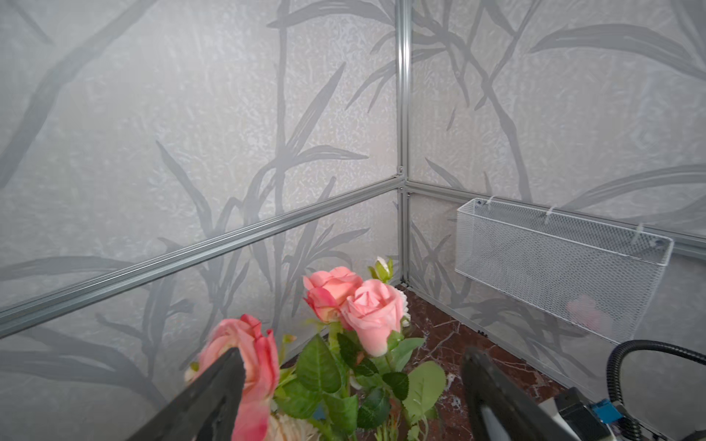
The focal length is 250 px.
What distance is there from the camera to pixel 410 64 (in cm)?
74.0

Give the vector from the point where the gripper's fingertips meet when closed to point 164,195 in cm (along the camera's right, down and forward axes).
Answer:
(-36.2, -9.5, 38.4)

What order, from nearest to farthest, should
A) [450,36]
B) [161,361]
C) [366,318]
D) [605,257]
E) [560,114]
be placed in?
[366,318] < [605,257] < [560,114] < [161,361] < [450,36]

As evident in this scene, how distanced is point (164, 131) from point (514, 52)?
2.405ft

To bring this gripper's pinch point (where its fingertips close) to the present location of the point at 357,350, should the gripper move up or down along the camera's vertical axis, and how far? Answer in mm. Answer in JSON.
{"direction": "down", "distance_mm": 68}

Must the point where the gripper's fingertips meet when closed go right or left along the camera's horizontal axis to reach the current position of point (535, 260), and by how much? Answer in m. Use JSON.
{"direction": "right", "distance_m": 0.405}

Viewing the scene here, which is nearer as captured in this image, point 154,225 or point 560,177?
point 154,225

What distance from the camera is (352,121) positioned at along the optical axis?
2.309 feet

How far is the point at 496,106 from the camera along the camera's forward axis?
59.8 centimetres

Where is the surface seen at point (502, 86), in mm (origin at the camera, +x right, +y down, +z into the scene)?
(353, -291, 577)

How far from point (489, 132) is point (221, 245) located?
2.268 ft

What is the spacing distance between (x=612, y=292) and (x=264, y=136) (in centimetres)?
76.0

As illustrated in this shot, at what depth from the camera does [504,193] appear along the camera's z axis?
64.3 cm

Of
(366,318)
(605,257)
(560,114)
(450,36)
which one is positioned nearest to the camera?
(366,318)

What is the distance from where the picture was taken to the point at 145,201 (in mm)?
463

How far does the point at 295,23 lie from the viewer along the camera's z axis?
546 mm

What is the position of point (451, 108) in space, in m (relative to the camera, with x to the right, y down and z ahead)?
(0.277, -0.288, 0.687)

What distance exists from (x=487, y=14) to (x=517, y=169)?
33.8 cm

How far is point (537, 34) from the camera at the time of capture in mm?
504

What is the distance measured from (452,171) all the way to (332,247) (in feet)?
1.38

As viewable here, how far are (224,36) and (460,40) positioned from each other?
0.55m

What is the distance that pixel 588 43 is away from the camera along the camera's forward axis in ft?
1.48

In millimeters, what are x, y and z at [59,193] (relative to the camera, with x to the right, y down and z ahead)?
(-466, -40, 393)

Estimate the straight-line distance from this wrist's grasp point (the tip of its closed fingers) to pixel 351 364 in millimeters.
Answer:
169

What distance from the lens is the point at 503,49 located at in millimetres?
554

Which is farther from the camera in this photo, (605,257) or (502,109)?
(502,109)

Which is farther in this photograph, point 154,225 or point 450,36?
point 450,36
